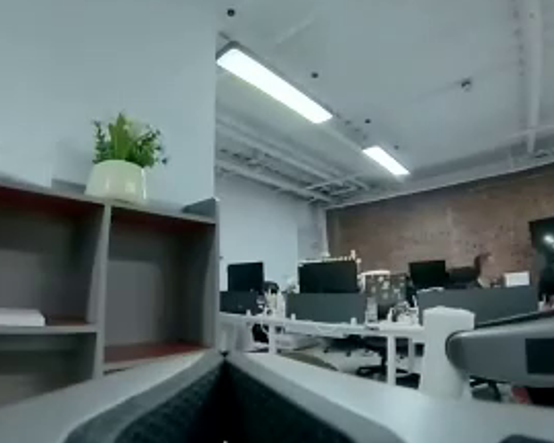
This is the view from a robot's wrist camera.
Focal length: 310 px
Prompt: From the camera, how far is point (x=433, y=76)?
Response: Looks like 104.6 inches.

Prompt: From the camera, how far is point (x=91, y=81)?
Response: Looks like 22.6 inches.

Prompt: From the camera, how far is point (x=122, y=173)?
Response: Looks like 19.5 inches.

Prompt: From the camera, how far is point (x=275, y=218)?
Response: Looks like 199.4 inches.

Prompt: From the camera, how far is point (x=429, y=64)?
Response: Looks like 97.7 inches.

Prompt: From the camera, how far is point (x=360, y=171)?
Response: Looks like 192.0 inches.

